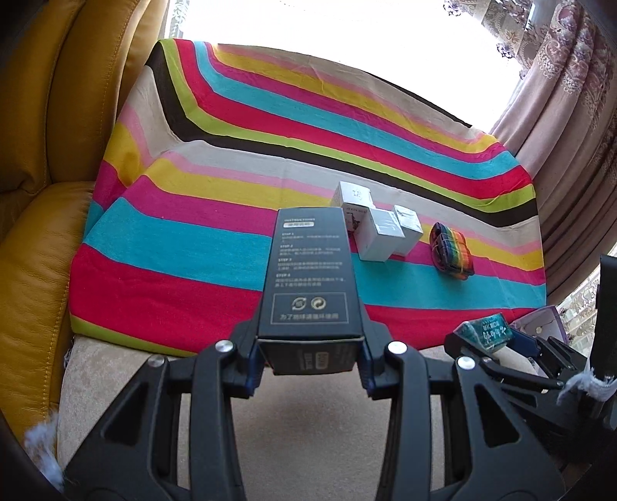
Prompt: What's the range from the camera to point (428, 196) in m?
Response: 0.425

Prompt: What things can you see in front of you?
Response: I can see a dark box with printed text, small white boxes, a colourful plaid item, a teal packet, a striped cloth, a curtain and a yellowish-brown leather seat.

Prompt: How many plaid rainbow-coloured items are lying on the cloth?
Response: There is one plaid rainbow-coloured item on the cloth.

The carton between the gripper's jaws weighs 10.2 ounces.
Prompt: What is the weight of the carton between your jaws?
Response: 10.2 ounces

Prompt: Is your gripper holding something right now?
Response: Yes, it is.

